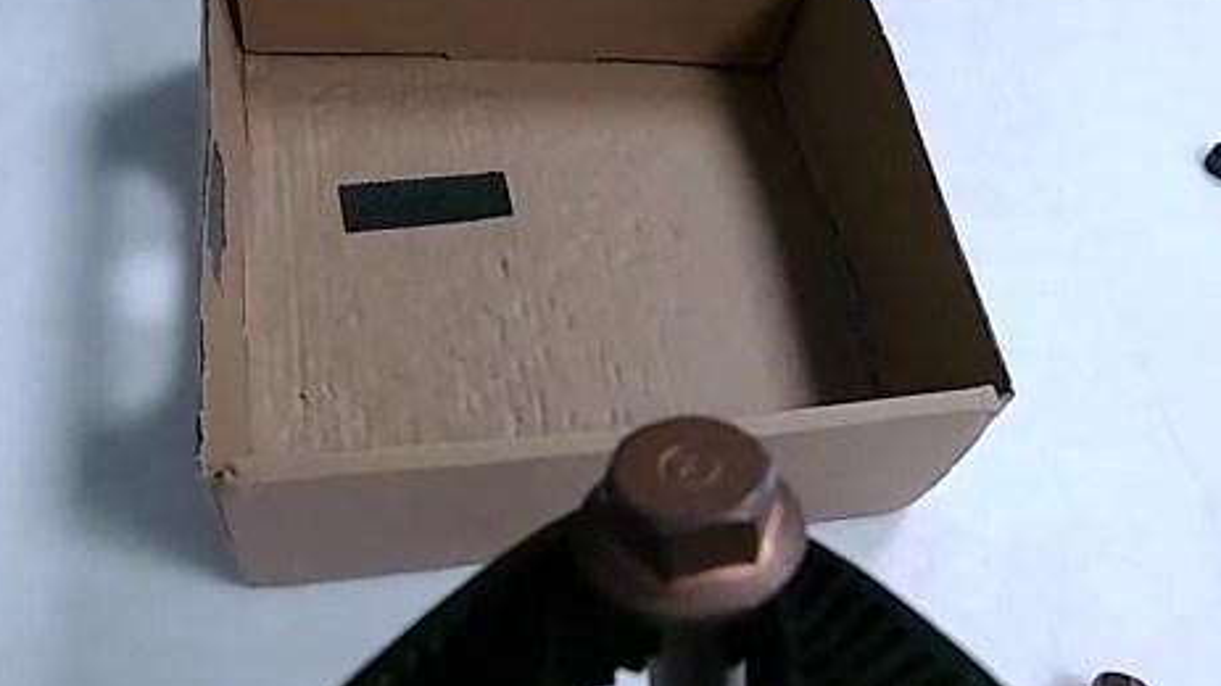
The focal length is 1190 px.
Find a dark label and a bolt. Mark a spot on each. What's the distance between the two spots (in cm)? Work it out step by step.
Dark label: at (425, 201), depth ≈ 36.1 cm
Bolt: at (697, 492), depth ≈ 11.3 cm
Offset across the image ≈ 10.8 cm
Depth offset = 36.1 - 11.3 = 24.8 cm
Distance = sqrt(offset across the image^2 + depth offset^2) = sqrt(10.8^2 + 24.8^2) = 27.0 cm
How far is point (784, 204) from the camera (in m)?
0.40
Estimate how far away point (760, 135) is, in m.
0.41
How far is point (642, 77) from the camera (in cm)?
41.1
